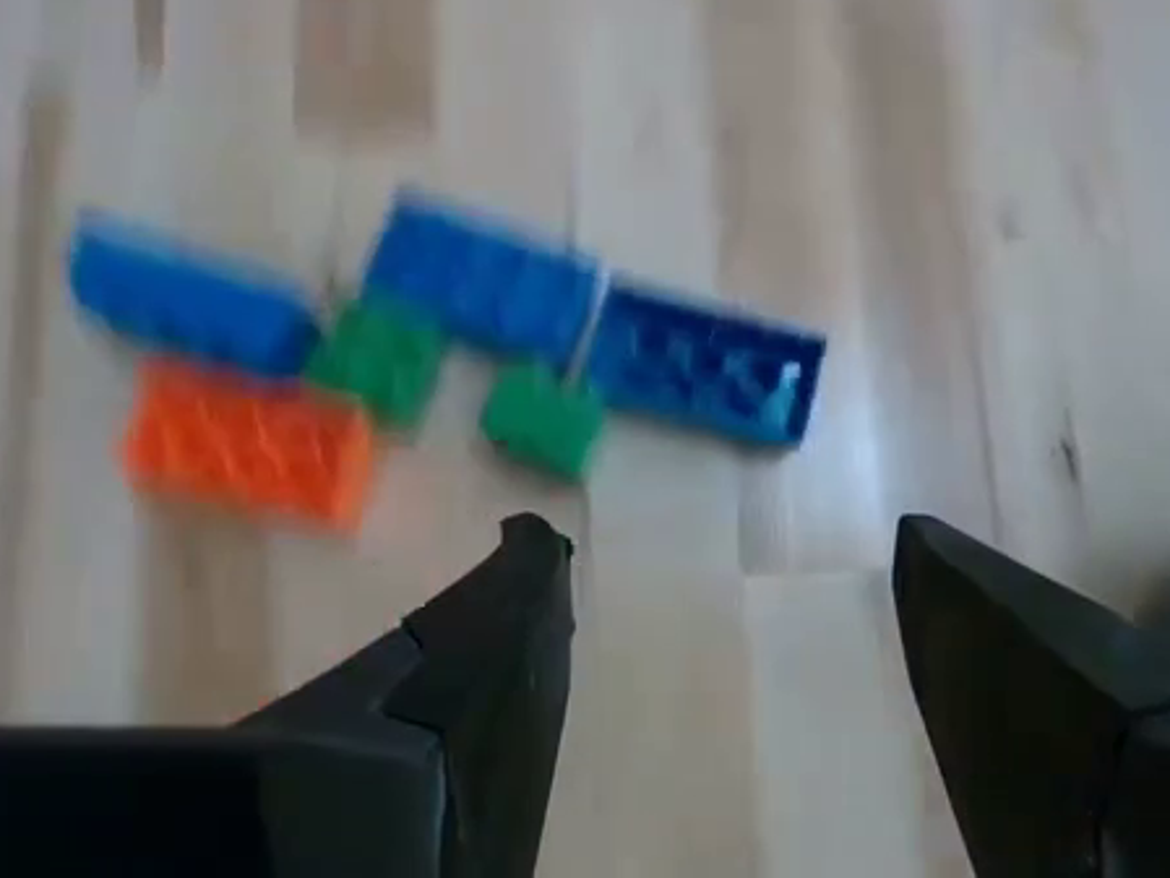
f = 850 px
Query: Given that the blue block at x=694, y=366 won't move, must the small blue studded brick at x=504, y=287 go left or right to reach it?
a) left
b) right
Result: b)
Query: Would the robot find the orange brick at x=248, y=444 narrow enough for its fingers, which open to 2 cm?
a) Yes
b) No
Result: b)
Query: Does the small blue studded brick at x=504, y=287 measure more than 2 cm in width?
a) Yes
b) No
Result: a)
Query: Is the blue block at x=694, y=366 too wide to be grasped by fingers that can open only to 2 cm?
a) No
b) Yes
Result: b)
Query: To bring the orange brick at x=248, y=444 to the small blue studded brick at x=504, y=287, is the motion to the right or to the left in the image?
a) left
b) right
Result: b)
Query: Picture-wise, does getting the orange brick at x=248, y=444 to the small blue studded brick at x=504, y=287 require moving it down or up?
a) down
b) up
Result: b)
